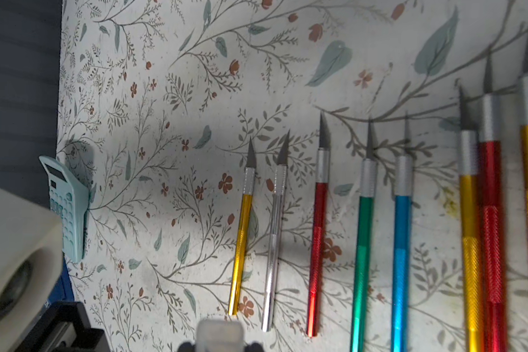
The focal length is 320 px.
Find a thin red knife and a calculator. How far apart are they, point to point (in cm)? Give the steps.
Thin red knife: at (490, 145), depth: about 14.7 cm
Calculator: at (68, 193), depth: about 47.1 cm
Difference in the image plane: about 35.1 cm
Depth difference = 47.1 - 14.7 = 32.4 cm
Distance = sqrt(difference in the image plane^2 + depth difference^2) = sqrt(35.1^2 + 32.4^2) = 47.8 cm
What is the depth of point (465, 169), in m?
0.153
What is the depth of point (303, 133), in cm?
22.5
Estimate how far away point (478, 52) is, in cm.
15.6
